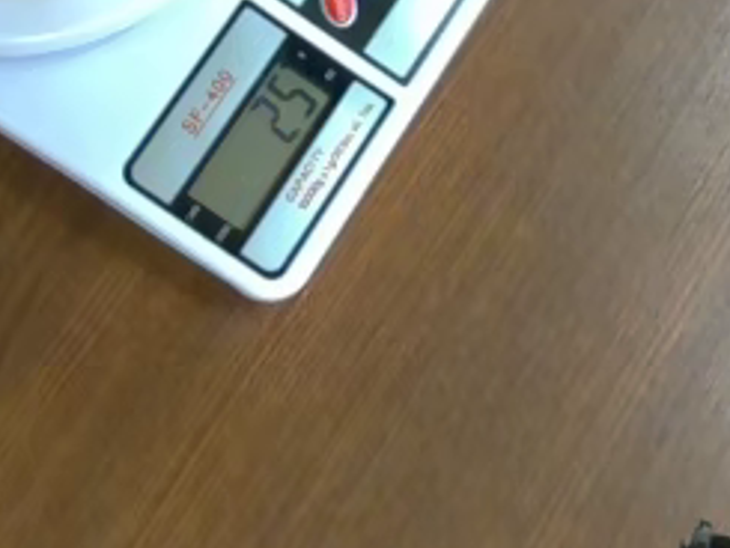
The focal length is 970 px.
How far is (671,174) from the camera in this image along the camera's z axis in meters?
0.324

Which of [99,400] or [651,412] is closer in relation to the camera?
[99,400]

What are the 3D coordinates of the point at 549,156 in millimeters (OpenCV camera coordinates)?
(57, -38, 319)

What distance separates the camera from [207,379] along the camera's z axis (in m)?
0.287

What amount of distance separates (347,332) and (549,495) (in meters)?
0.076

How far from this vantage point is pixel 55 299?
28.4 centimetres

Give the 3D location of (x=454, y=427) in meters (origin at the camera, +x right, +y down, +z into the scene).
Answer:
(0.025, 0.045, 0.297)

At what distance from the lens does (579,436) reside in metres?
0.303

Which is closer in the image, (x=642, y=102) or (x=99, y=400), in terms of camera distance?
(x=99, y=400)

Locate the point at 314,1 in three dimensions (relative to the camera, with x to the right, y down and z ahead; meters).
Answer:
(-0.016, -0.084, 0.294)

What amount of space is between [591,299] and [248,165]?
114 millimetres

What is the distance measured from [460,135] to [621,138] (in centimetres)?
5.2

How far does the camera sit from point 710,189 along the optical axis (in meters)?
0.325

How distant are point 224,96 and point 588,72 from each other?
4.82 inches

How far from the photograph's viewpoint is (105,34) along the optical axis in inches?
10.68

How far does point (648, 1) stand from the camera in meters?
0.335

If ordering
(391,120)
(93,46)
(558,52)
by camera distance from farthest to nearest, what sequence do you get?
(558,52), (391,120), (93,46)

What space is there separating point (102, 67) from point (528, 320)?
5.91 inches

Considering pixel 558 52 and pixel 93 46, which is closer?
pixel 93 46

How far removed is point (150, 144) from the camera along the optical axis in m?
0.276

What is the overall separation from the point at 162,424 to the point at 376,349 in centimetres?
6.8

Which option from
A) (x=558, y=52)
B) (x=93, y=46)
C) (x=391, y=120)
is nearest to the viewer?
(x=93, y=46)

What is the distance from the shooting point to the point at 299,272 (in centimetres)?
28.3
